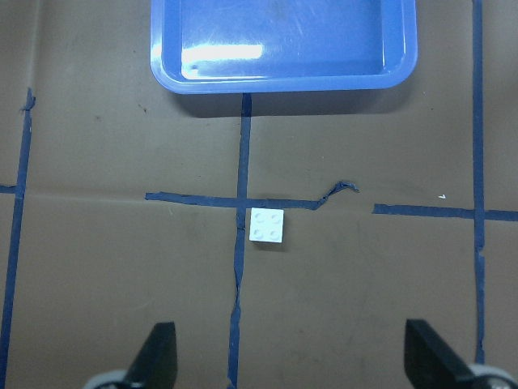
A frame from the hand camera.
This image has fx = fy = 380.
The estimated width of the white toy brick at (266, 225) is 3 centimetres.
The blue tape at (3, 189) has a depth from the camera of 40 centimetres.
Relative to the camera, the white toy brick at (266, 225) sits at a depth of 36 centimetres.
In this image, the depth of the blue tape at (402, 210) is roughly 38 centimetres.
